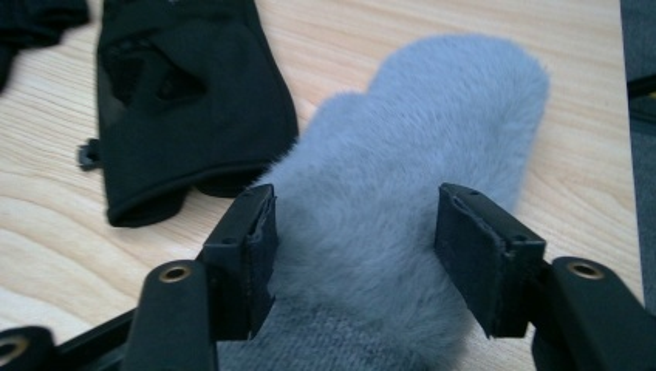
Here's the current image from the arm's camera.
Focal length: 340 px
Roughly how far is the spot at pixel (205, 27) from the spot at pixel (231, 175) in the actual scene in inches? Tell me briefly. Roughly 4 inches.
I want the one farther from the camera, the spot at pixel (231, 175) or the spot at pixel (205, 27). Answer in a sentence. That's the spot at pixel (205, 27).
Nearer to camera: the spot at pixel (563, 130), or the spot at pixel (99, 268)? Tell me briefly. The spot at pixel (99, 268), I think.
